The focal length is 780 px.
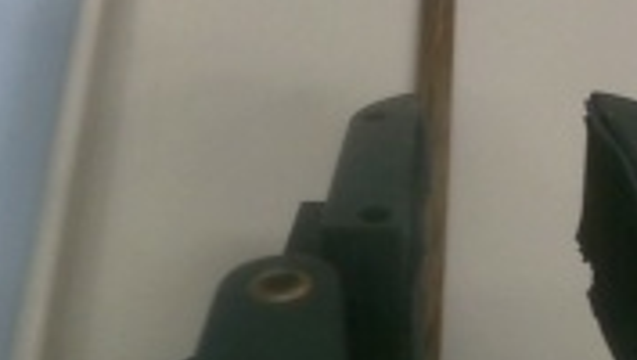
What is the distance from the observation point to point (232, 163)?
0.421 feet

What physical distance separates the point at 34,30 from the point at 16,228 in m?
0.032

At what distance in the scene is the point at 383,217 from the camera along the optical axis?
76 mm

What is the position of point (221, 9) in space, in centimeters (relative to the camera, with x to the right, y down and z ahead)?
(-1.7, -3.0, 14.0)

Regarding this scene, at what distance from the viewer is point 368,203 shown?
77mm

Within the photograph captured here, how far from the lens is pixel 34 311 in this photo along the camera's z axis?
0.331 feet

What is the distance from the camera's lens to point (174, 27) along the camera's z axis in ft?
0.441

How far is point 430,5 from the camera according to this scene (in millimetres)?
161

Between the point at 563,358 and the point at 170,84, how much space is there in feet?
0.272

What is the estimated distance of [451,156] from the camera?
14.8 centimetres

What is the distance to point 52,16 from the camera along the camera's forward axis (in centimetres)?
12.9

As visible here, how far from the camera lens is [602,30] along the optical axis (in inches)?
7.23

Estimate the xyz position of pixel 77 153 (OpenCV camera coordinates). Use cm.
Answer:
(-3.3, -0.4, 11.5)

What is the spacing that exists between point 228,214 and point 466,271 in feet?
0.143

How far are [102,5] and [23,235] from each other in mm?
35

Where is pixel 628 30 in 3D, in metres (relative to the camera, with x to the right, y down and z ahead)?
(0.079, -0.038, 0.188)

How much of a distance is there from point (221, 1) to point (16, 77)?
0.121 feet

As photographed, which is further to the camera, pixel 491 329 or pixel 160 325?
pixel 491 329

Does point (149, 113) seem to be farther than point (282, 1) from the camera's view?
No

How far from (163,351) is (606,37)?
128mm
